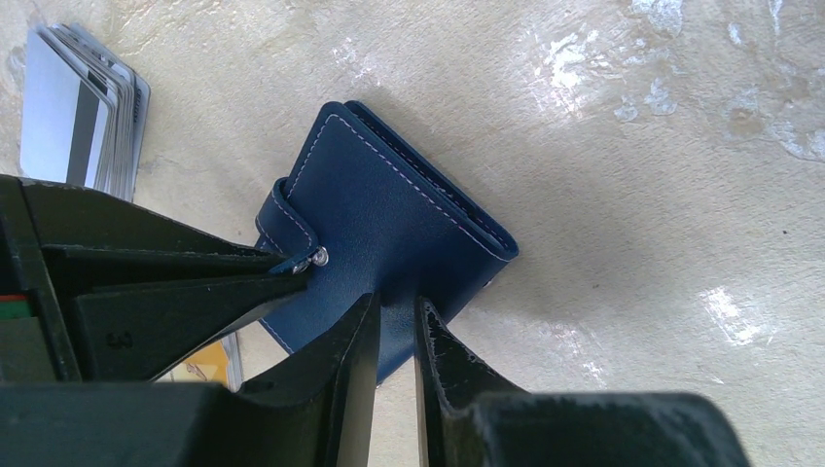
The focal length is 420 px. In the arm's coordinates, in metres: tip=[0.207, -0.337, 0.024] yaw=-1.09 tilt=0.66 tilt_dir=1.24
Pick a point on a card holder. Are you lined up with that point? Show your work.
Card holder: pixel (368, 218)
Spot straight below the gripper: (397, 305)
Error right in the picture ≈ -0.011 m
Error up in the picture ≈ 0.031 m
Picture right, in the arm's axes = (cos(yaw), sin(yaw)) = (cos(-1.09), sin(-1.09)) = (0.462, -0.887)
Picture up, in the arm's axes = (-sin(yaw), cos(yaw)) = (0.887, 0.462)
Move = error right * picture right + error up * picture up = -0.011 * (0.462, -0.887) + 0.031 * (0.887, 0.462) = (0.022, 0.024) m
Target = tip + move = (0.207, -0.337) + (0.022, 0.024) = (0.229, -0.313) m
Length of the move = sqrt(0.022^2 + 0.024^2) = 0.033 m
Lined up (within 0.02 m)? 0.033 >= 0.02, so no
